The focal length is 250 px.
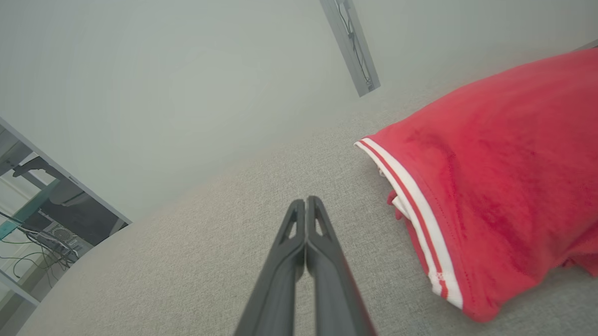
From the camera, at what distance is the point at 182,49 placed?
1.975 ft

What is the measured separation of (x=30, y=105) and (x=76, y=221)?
697mm

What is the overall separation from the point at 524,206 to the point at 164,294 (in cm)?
34.7

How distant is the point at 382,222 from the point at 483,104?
121 mm

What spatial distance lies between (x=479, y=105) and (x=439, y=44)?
582 millimetres

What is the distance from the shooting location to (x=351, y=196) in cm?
25.2

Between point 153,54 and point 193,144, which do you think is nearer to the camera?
point 153,54

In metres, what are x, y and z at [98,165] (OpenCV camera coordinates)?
(-0.597, -0.006, 0.733)

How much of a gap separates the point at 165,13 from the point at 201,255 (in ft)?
1.838

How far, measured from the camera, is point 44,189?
3.404 ft

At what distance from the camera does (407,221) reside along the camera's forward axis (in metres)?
0.202

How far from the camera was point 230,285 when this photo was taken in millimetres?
245

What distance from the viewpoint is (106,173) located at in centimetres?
75.0

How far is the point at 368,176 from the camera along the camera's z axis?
0.854 feet

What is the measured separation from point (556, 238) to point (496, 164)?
0.050m

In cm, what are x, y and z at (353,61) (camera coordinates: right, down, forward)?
(14.7, -29.1, 66.0)

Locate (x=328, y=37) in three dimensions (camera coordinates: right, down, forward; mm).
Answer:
(78, -336, 624)

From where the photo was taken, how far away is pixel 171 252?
0.350 metres

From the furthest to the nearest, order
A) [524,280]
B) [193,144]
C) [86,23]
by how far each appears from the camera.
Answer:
[193,144], [86,23], [524,280]

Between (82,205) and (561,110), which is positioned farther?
(82,205)

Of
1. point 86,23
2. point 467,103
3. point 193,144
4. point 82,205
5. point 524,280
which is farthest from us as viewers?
point 82,205

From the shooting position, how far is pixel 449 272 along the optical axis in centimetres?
14.8

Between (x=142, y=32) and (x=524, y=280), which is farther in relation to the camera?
(x=142, y=32)
